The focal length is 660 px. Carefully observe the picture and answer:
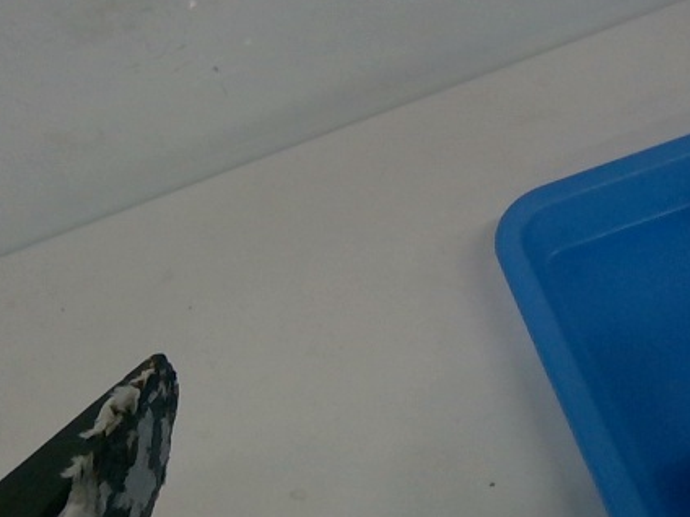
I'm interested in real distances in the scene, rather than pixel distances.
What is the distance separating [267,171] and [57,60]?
0.515 ft

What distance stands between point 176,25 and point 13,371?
9.76 inches

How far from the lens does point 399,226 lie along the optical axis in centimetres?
40.0

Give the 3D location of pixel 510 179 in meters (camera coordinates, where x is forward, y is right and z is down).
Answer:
(0.394, 0.101, -0.048)

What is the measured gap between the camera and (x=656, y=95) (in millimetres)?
398

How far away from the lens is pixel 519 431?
301 mm

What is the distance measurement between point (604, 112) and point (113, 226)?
351 millimetres

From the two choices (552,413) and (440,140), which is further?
(440,140)

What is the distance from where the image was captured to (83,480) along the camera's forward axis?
3.03 inches

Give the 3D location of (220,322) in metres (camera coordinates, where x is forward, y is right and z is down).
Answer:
(0.402, -0.073, 0.038)

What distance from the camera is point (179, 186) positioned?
1.675ft

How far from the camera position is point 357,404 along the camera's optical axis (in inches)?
13.34

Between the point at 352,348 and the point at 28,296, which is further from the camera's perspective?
the point at 28,296

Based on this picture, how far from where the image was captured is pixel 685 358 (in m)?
0.293

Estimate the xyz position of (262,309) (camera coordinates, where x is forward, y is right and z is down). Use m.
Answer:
(0.397, -0.048, 0.030)

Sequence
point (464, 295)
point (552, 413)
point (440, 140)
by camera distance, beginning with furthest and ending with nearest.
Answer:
point (440, 140) → point (464, 295) → point (552, 413)

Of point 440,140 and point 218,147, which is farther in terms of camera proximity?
point 218,147

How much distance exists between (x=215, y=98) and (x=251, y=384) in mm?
219

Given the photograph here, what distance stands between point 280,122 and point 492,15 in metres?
0.174

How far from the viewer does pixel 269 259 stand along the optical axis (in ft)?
1.379

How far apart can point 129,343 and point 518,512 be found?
0.252 metres

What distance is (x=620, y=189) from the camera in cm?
33.0

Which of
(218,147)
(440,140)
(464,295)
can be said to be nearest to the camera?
(464,295)
